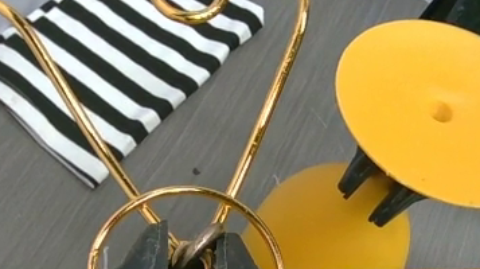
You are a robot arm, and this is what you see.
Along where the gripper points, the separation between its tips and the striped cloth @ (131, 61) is 375 mm.
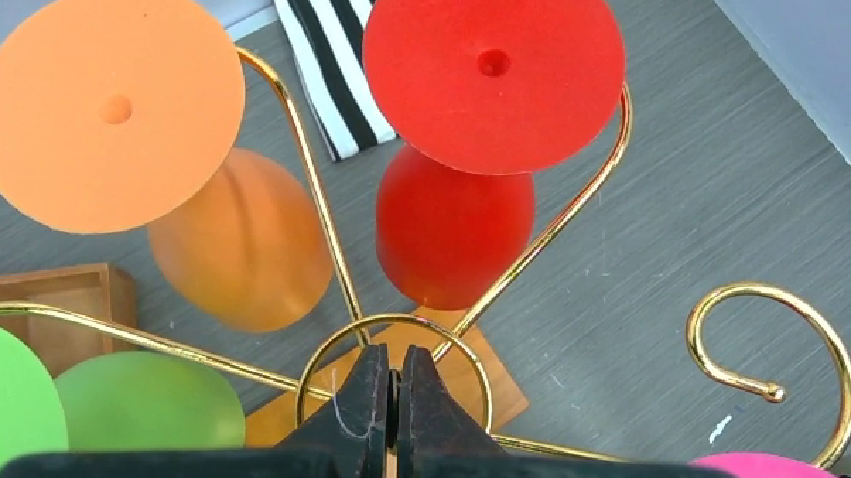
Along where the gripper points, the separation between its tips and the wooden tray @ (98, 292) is 218 mm.
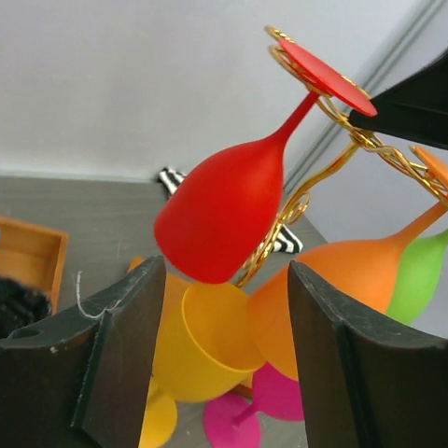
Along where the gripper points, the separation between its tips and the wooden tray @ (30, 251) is 159 mm.
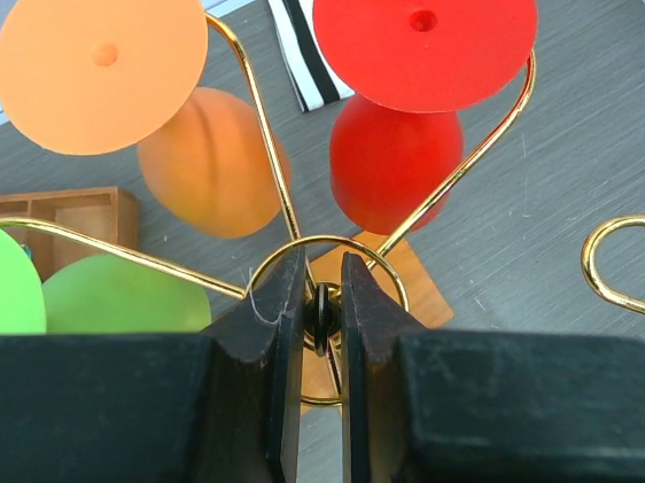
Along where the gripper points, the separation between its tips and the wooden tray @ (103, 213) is 217 mm.
